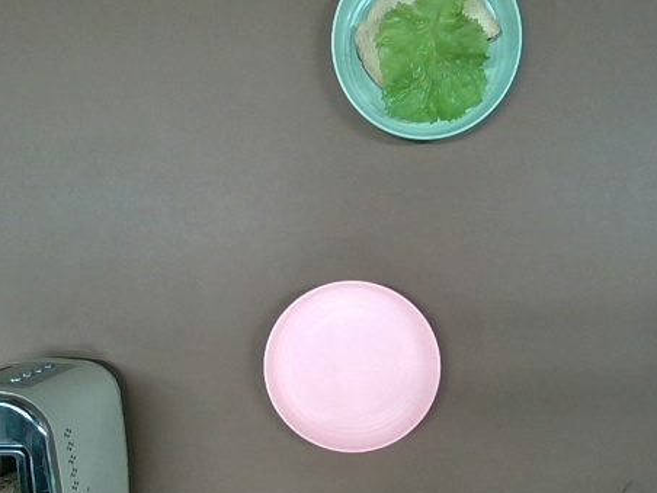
Query: How wide should I open the fingers to get around the pink plate at pixel x=351, y=365, in inches? Return JSON.
Result: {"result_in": 7.8}
Query: Find the distance between the toaster at pixel x=41, y=421 and the camera. I need it in inches. Return JSON.
Result: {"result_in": 19.6}
Query: For this image, determine the depth of the blue plate at pixel x=348, y=12. I need it in inches. Return JSON.
Result: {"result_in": 23.2}
Query: Tell me the distance between the blue plate at pixel x=348, y=12 and the pink plate at pixel x=351, y=365. I need it in inches. Return JSON.
Result: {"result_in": 15.0}
